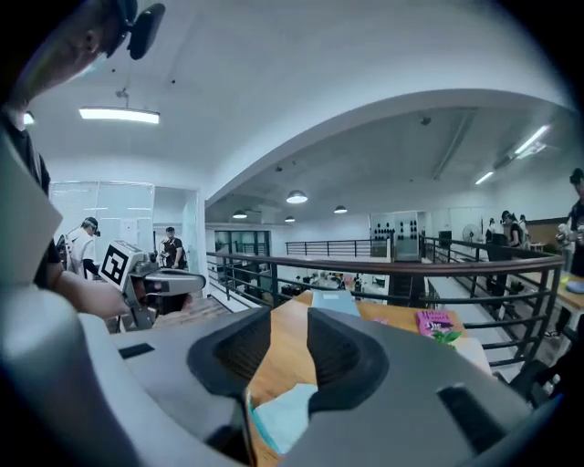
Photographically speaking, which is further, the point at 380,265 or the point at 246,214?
the point at 246,214

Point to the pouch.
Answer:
(285,415)

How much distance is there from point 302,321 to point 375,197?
606.0 cm

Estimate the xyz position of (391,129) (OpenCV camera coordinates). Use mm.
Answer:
(2126, -2330, 2096)

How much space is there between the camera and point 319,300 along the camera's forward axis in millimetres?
745

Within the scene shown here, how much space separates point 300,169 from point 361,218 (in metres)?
3.623

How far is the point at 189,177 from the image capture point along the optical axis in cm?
229.7

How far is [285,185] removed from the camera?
5179 millimetres

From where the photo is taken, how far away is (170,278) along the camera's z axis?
0.591 feet

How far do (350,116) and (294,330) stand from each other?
1.480m

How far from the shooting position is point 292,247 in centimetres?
771.1

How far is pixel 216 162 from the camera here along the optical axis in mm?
2311

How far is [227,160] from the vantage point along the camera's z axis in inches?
78.37

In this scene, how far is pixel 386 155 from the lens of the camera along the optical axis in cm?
305.2

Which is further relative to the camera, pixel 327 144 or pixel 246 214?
pixel 246 214

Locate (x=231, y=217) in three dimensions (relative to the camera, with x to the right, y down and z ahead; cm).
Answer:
(-245.7, -87.0, 526.8)

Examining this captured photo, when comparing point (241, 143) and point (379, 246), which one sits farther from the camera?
point (379, 246)

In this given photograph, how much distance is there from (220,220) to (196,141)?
3.307 metres
